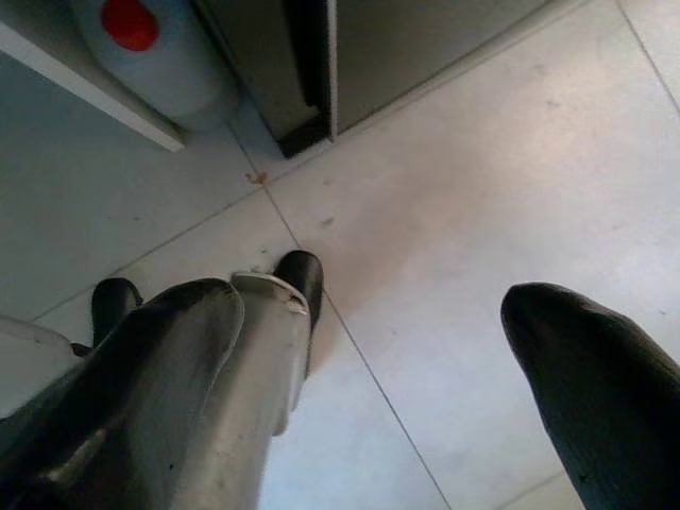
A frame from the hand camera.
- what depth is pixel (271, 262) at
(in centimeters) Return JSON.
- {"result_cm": 62}
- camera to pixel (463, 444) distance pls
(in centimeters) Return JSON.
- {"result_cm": 64}
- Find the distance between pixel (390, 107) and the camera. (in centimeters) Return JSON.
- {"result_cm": 60}
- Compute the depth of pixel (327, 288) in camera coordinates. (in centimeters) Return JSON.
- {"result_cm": 62}
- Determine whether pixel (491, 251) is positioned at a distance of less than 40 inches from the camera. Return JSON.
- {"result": true}
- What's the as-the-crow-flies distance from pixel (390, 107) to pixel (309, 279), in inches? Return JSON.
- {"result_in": 10}
